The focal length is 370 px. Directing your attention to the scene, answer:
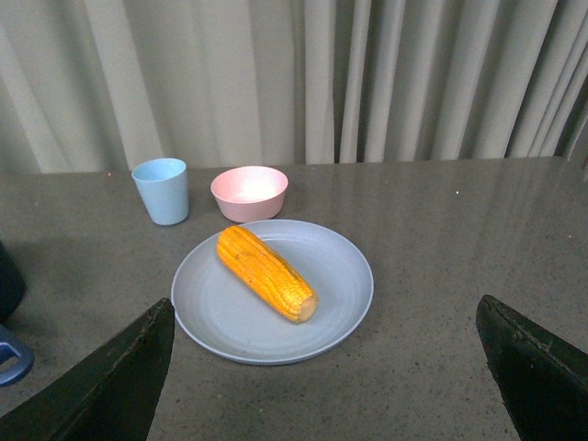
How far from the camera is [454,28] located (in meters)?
0.629

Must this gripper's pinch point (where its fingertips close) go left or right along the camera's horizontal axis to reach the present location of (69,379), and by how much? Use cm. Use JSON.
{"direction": "left", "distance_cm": 5.0}

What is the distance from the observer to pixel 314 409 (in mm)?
313

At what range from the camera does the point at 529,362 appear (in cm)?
8.0

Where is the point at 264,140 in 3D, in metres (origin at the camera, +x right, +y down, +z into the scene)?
(-0.058, -0.165, 0.712)

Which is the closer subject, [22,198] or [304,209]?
[304,209]

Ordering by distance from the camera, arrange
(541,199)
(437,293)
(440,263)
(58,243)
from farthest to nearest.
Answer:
1. (541,199)
2. (58,243)
3. (440,263)
4. (437,293)

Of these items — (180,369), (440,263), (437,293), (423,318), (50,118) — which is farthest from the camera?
(50,118)

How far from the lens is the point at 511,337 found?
0.085 m

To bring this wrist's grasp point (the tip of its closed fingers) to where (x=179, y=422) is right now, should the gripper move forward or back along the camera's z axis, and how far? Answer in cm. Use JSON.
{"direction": "forward", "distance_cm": 20.5}

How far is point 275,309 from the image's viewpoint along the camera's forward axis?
39.2cm

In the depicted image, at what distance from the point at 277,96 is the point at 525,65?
1.429ft

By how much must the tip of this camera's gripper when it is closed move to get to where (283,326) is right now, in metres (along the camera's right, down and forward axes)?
(-0.019, 0.085, 0.288)

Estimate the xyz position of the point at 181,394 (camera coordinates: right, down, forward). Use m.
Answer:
(-0.101, 0.152, 0.326)

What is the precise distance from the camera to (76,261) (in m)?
0.493

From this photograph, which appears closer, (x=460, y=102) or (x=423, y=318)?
(x=423, y=318)

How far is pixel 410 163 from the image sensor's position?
0.754 meters

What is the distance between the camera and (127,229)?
1.833 feet

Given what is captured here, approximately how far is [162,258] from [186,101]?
33.9 centimetres

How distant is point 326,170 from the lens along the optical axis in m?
0.730

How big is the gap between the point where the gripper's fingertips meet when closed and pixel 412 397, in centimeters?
27.5

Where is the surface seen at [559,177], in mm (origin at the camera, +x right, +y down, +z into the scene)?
(506, -90, 692)

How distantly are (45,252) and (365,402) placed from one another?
18.48 inches

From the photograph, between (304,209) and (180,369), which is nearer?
(180,369)

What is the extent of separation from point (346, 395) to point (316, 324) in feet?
0.268

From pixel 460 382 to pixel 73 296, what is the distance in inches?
17.13

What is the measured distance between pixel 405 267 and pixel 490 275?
0.105m
